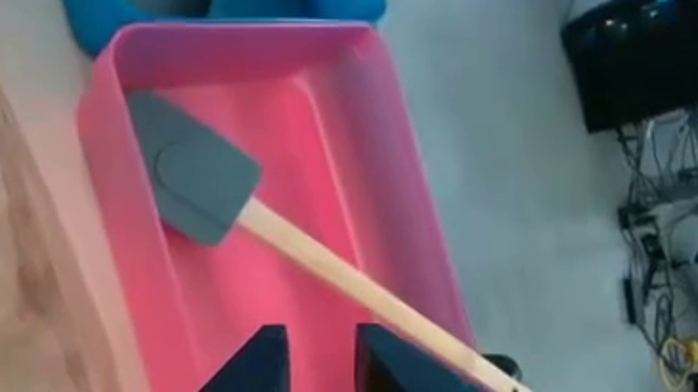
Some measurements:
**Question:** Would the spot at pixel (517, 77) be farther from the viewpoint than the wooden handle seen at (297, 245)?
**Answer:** yes

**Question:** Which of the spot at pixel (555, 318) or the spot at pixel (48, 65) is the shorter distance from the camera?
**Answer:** the spot at pixel (48, 65)

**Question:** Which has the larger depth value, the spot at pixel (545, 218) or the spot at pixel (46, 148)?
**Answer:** the spot at pixel (545, 218)

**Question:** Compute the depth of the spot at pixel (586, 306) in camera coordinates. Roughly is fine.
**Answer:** about 2.4 m

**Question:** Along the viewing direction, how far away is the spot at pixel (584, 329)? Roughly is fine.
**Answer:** about 2.3 m

